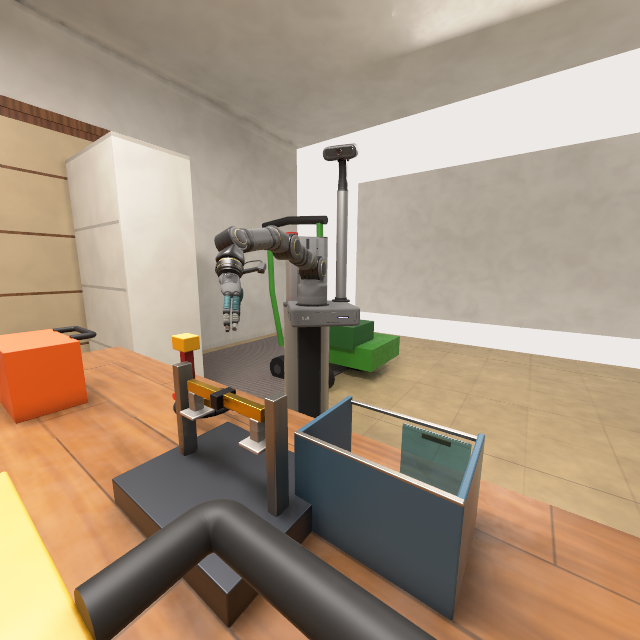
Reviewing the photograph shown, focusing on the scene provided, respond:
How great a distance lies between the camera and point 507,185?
5.581 meters

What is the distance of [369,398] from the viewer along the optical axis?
2.579m

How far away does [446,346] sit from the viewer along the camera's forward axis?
170.28 inches

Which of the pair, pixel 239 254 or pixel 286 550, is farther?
pixel 239 254

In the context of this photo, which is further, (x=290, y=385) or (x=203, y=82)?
(x=203, y=82)

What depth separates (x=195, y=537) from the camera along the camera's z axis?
5.63 inches

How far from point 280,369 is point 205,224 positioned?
89.31 inches

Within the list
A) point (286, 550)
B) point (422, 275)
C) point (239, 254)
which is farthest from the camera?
point (422, 275)

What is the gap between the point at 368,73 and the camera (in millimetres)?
3202

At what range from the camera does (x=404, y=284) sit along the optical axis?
699.3 centimetres

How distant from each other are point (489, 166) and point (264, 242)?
655.0 cm

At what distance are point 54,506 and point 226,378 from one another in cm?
263.9

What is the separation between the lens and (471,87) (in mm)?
3438

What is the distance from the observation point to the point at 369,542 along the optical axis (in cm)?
33.0

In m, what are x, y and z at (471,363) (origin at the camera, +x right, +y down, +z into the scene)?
(1.821, 0.523, 3.551)

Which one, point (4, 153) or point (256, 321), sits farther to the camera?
point (256, 321)

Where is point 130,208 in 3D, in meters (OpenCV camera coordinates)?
(-1.258, -0.740, 1.961)

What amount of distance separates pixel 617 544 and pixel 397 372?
2916 mm

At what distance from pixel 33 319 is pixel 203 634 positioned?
9.630 ft

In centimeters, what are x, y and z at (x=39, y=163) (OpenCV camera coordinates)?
(-211.5, -118.0, 222.7)

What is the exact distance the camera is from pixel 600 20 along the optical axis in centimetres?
250.5

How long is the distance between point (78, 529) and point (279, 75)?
4.115m

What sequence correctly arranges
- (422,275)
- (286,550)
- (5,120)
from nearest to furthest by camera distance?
(286,550) → (5,120) → (422,275)
